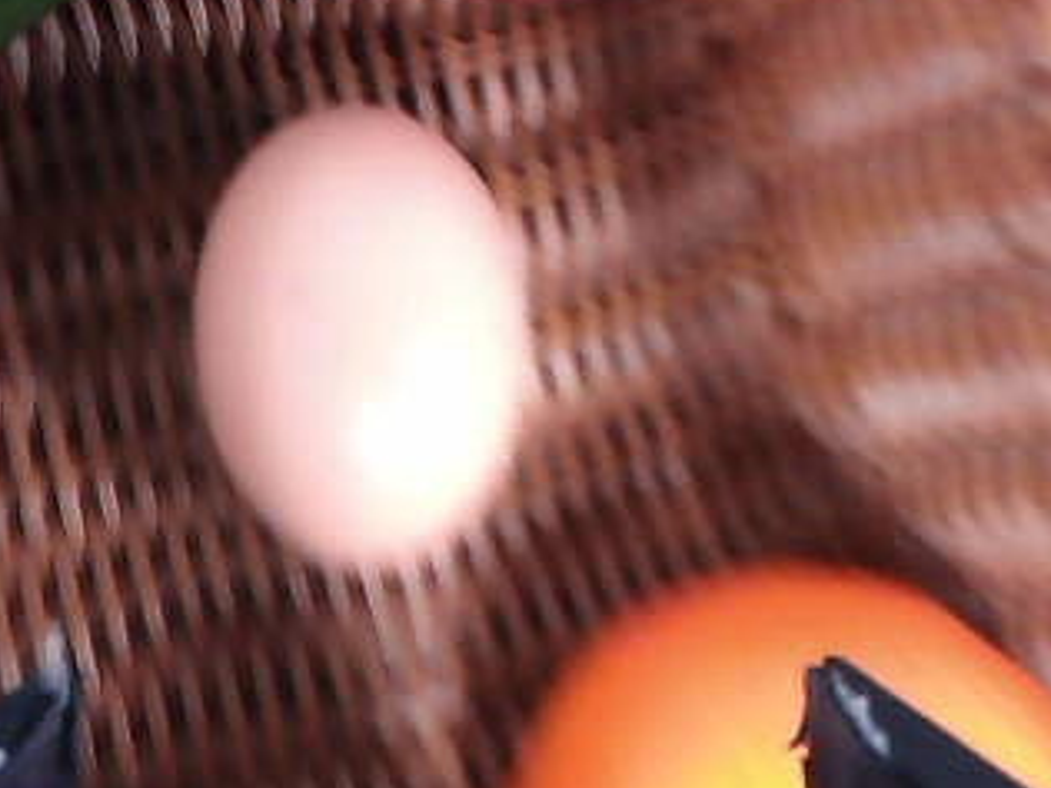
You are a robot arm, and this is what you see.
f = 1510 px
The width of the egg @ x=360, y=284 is 0.042 metres.
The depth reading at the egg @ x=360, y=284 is 0.185 metres.
